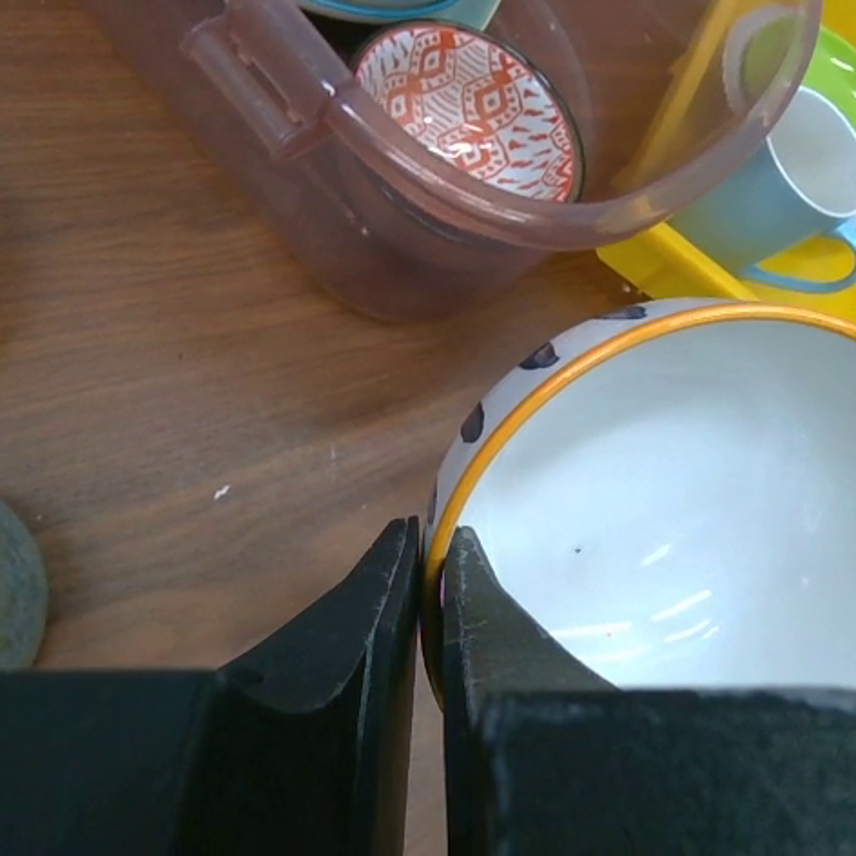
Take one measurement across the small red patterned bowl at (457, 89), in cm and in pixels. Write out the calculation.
Real span ≈ 12.1 cm
Edges: (376, 36), (581, 173)
Span in pixels = √((581 − 376)² + (173 − 36)²) = 247 px
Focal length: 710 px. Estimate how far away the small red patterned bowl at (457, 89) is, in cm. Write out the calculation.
Depth = focal length × real span / span in pixels = 710 × 12.1 / 247 = 34.8 cm
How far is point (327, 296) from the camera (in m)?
0.368
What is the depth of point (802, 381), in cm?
14.8
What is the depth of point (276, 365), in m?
0.348
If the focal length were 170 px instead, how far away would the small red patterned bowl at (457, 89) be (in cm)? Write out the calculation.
Depth = focal length × real span / span in pixels = 170 × 12.1 / 247 = 8.3 cm
